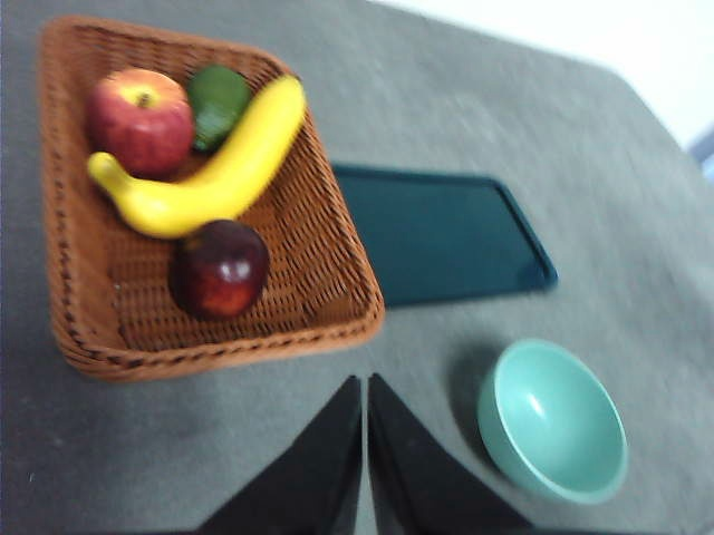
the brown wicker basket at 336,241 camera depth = 378 millimetres
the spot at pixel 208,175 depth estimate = 362 millimetres
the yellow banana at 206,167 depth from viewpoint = 372 millimetres
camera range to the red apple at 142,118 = 332 millimetres
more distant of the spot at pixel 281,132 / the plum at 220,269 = the spot at pixel 281,132
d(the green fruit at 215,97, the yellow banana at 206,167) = 61 millimetres
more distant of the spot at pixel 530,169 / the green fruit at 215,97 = the spot at pixel 530,169
